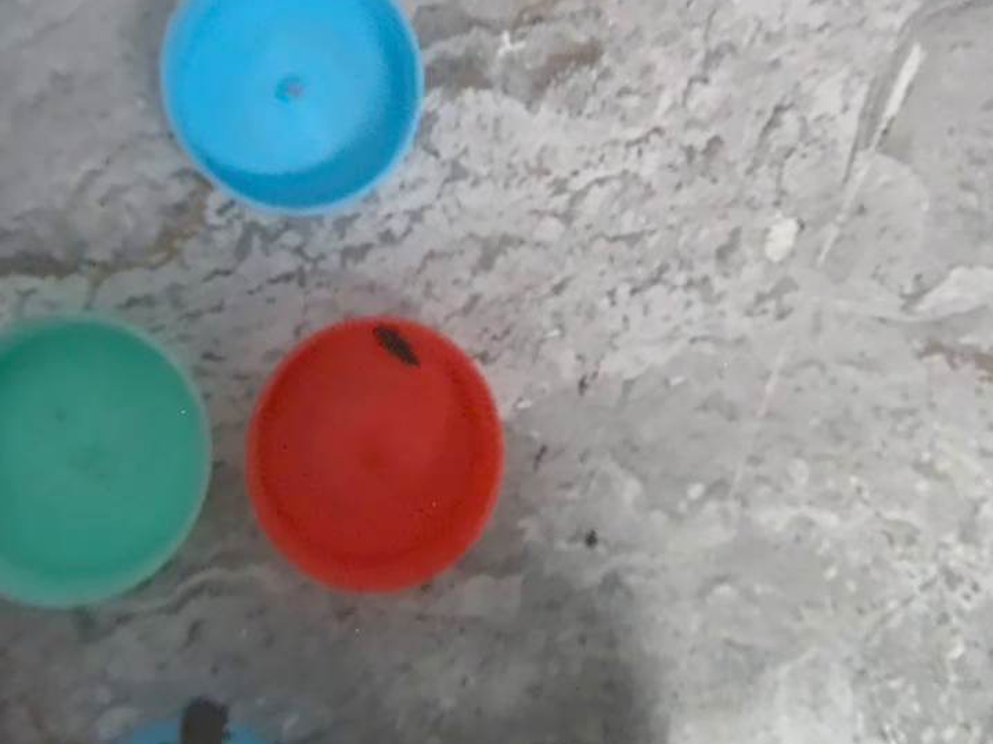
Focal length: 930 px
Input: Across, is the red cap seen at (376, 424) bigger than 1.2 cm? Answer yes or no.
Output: Yes
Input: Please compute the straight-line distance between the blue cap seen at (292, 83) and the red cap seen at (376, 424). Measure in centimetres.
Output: Around 3.5 cm.
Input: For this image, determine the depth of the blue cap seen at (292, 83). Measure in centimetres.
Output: 10.0 cm, roughly.
